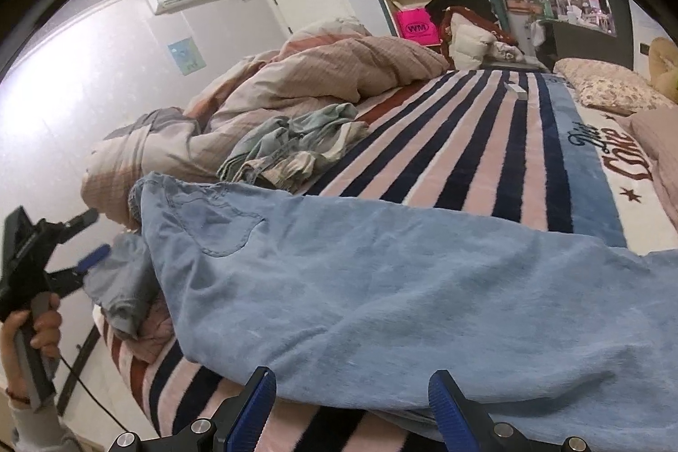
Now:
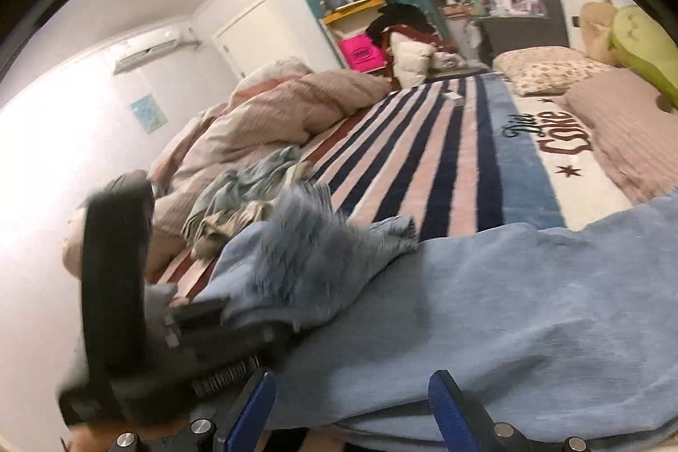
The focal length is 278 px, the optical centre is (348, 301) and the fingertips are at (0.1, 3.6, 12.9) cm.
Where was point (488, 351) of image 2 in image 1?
[563, 359]
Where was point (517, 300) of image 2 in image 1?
[588, 315]
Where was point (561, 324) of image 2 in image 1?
[631, 346]
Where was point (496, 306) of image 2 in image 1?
[570, 317]
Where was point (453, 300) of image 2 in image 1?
[532, 303]
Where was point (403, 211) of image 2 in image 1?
[472, 193]
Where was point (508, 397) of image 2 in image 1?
[577, 408]
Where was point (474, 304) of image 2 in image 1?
[551, 312]
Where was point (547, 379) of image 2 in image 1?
[612, 396]
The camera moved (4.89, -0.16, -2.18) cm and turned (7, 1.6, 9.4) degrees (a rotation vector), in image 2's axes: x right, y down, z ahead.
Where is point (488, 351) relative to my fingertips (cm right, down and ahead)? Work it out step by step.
Same point in image 1: (563, 359)
Lens distortion: too large to triangulate
Estimated depth ≈ 15.1 cm
Right of the camera ≈ 8.5 cm
Down from the camera ≈ 3.0 cm
Offset = (right, down, depth) - fingertips = (8.5, 3.0, 15.1) - (0.1, 3.6, 12.9) = (8.4, -0.6, 2.2) cm
Between the fingers? no
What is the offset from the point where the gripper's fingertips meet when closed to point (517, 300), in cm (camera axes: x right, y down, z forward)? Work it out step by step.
Same point in image 1: (588, 315)
Lens distortion: too large to triangulate
Estimated depth ≈ 16.5 cm
Right of the camera ≈ 11.6 cm
Down from the camera ≈ -0.1 cm
Offset = (right, down, depth) - fingertips = (11.6, -0.1, 16.5) - (0.1, 3.6, 12.9) = (11.5, -3.7, 3.6) cm
Between the fingers? no
